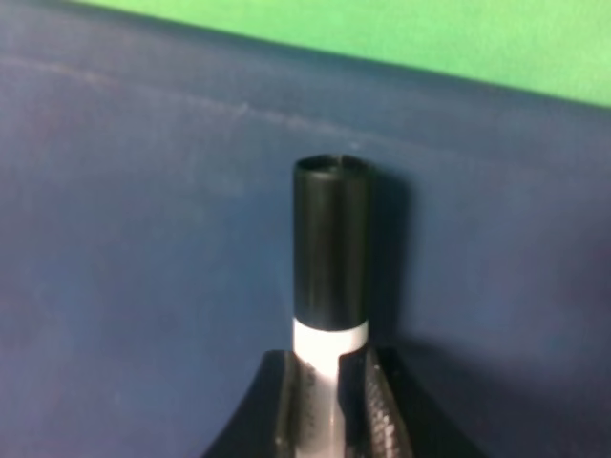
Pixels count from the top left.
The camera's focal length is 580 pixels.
How far apart are the spot at pixel (506, 394) and the spot at pixel (427, 22) in real space, point to point?
Options: 8.9 centimetres | 4.1 centimetres
-> 8.9 centimetres
How far apart are the spot at pixel (458, 303) and the spot at pixel (511, 400) in real space, point to point?
Options: 1.5 centimetres | 0.8 centimetres | 2.8 centimetres
-> 2.8 centimetres
How far apart are the spot at pixel (597, 25) and the spot at pixel (446, 384) in real space, point to point?
Options: 2.2 centimetres | 17.7 centimetres | 4.3 centimetres | 8.8 centimetres
-> 8.8 centimetres
which is nearer, the spot at pixel (597, 25) or the spot at pixel (446, 384)
Options: the spot at pixel (597, 25) | the spot at pixel (446, 384)
-> the spot at pixel (597, 25)
What's the camera's distance to the spot at pixel (427, 22)?
Options: 12.8 centimetres | 20.8 centimetres
-> 12.8 centimetres
Distance of the spot at pixel (554, 59) from the lens?
Options: 12.6 centimetres | 6.0 centimetres | 1.3 centimetres | 2.8 centimetres
-> 12.6 centimetres
Range to the spot at pixel (511, 400)?
Options: 14.2 centimetres | 24.2 centimetres
-> 14.2 centimetres
